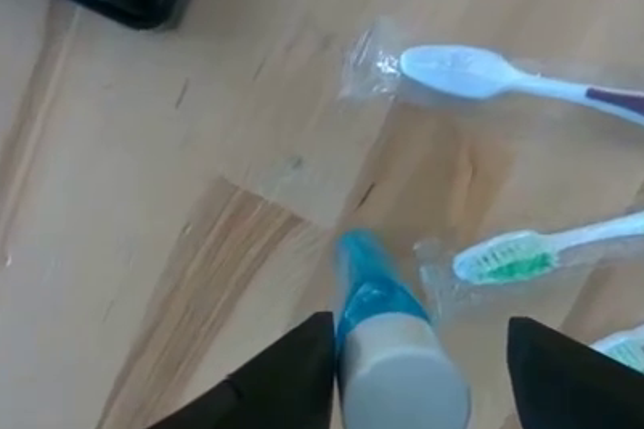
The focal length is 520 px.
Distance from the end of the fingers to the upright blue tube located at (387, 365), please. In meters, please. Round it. Around 0.02 meters to the upright blue tube located at (387, 365).
